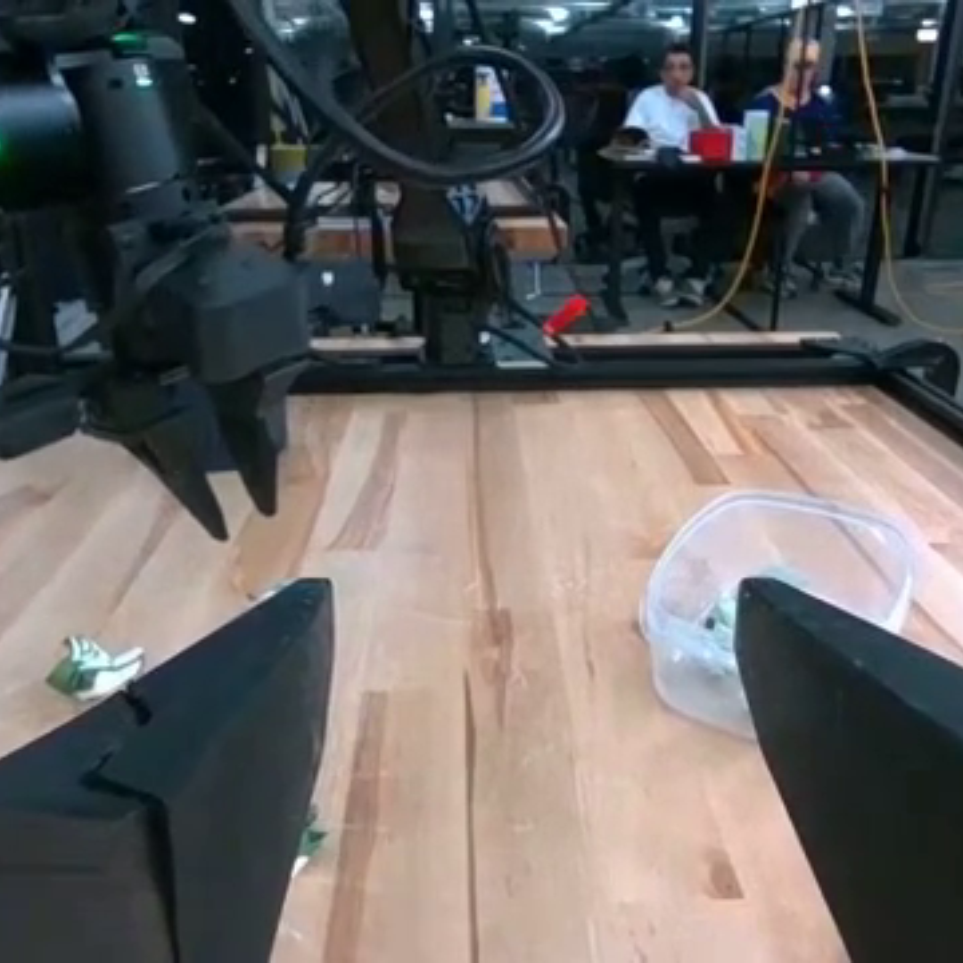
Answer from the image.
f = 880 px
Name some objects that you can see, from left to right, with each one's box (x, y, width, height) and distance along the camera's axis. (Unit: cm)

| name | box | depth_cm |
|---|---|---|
| black desk | [599, 147, 340, 182] | 345.2 |
| clear plastic container | [639, 492, 279, 246] | 46.6 |
| red cup | [690, 126, 43, 37] | 339.8 |

